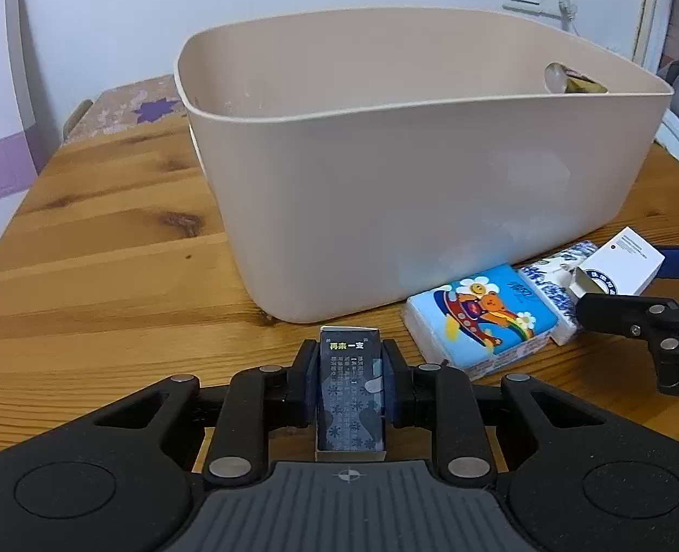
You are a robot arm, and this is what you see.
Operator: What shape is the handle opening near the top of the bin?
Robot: A rounded oval
Operator: Guess how far the dark patterned box at (350,402) is from the lens. I need it in millimeters.
Robot: 119 mm.
Operator: Judge whether the point at (485,314) lies more than 290 mm away from the camera.
Robot: No.
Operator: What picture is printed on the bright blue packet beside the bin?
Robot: It shows a cartoon orange bear on a red rocking toy, with white flowers around it.
Operator: Under 600 mm from the camera, the spot at (96,250)?
Robot: Yes.
Operator: How far back from the lens is the point at (201,243) in millimeters?
Robot: 256 mm.
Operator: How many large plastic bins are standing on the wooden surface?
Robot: There is one large plastic bin on the wooden surface.
